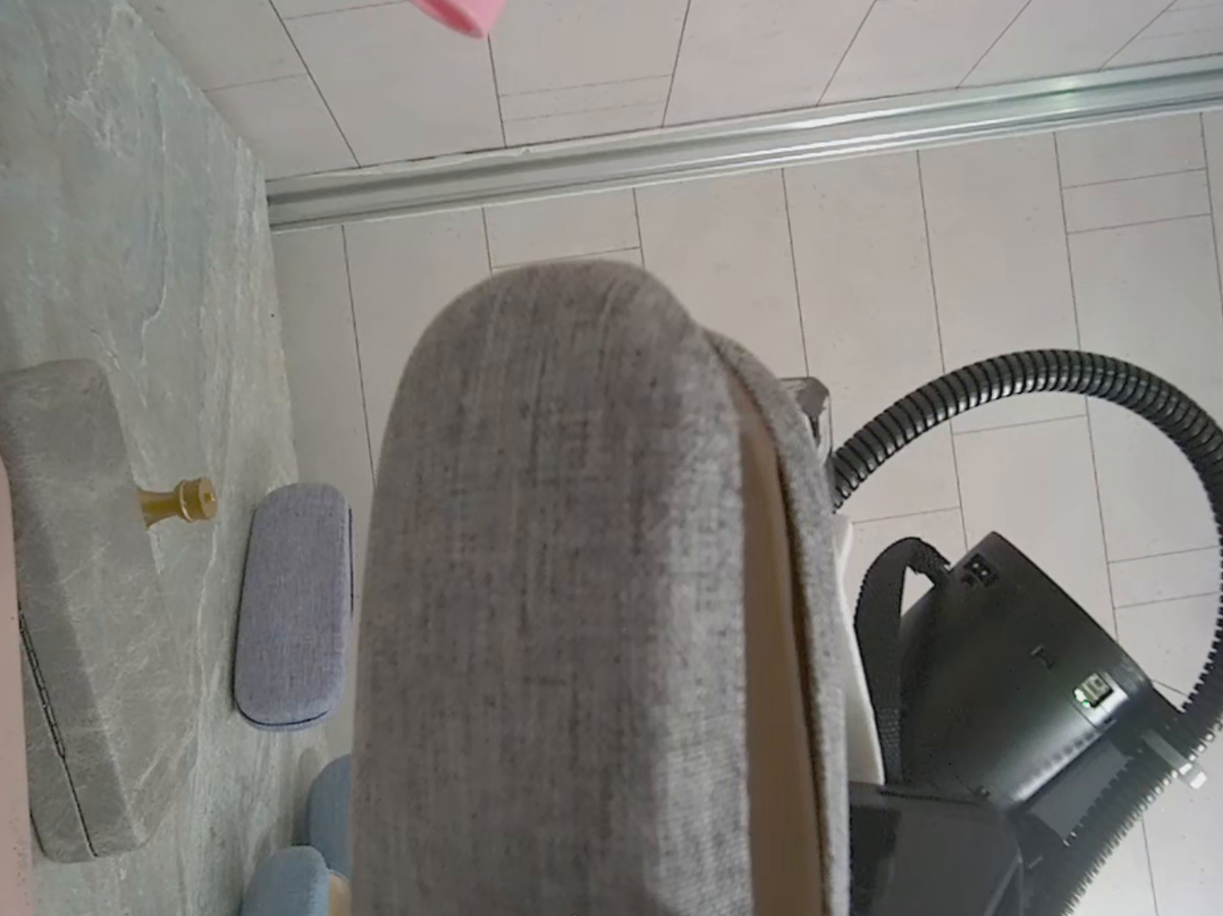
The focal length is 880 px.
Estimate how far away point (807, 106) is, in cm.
69.1
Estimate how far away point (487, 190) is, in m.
0.70
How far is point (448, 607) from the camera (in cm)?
8.9
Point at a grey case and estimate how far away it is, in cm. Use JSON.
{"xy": [295, 599], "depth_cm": 49.6}
